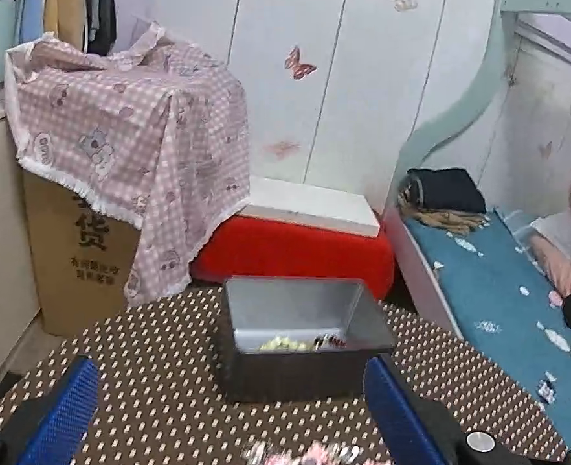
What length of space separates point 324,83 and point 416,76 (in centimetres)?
39.1

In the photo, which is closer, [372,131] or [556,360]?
[556,360]

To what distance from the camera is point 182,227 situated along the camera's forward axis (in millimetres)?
927

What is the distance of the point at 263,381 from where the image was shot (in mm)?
309

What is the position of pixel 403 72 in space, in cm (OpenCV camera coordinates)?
(49.7, -65.0, 150.9)

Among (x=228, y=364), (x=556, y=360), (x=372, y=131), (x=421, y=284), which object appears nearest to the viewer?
(x=228, y=364)

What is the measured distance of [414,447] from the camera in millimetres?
77

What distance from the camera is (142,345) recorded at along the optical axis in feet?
1.163

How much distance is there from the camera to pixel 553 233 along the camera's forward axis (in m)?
1.369

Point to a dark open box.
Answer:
(298, 349)

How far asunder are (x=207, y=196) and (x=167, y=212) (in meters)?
0.378

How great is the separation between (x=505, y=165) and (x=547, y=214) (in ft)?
1.314

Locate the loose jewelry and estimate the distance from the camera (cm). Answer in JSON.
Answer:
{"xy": [317, 454], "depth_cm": 28.1}

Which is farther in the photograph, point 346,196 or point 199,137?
point 346,196

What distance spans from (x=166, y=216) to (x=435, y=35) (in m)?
1.303

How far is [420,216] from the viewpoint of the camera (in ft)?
4.899

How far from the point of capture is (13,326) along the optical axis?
99.1cm

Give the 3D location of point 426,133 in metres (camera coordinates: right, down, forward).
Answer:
(0.608, -0.418, 1.603)

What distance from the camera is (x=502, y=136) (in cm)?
160.7
